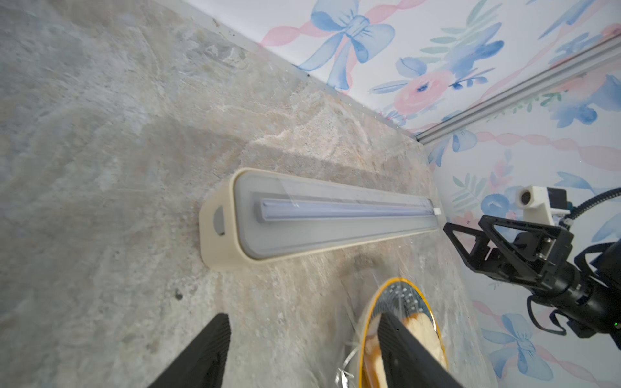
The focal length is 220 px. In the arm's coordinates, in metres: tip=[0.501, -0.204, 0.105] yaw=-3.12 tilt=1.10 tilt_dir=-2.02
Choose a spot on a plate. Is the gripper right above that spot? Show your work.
Plate: at (400, 289)
Going straight down, the gripper lands at: (224, 316)
Error right in the image ≈ 0.209 m
Error up in the image ≈ 0.025 m
Image right, in the arm's axes = (cos(yaw), sin(yaw)) = (cos(-3.12), sin(-3.12)) = (-1.000, -0.022)
Image up, in the arm's axes = (-sin(yaw), cos(yaw)) = (0.022, -1.000)
Move = error right × image right + error up × image up = 0.209 × (-1.000, -0.022) + 0.025 × (0.022, -1.000) = (-0.208, -0.030) m
New position = tip + move = (0.501, -0.204) + (-0.208, -0.030) = (0.293, -0.234) m
Length of the move = √((-0.208)² + (-0.030)²) = 0.210 m
Lined up (within 0.02 m)? 0.210 ≥ 0.02, so no
